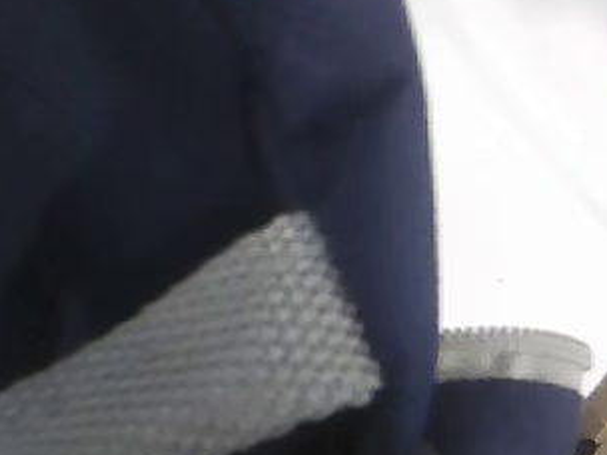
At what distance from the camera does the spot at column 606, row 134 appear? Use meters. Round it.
Roughly 0.39 m.

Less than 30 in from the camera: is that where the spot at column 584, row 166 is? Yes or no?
Yes.

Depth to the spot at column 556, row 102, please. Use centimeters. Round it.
Roughly 38 cm.

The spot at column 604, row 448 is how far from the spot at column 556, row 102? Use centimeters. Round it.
Roughly 111 cm.

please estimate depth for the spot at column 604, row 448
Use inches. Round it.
Roughly 54 in.

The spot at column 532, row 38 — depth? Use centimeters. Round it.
Roughly 38 cm.

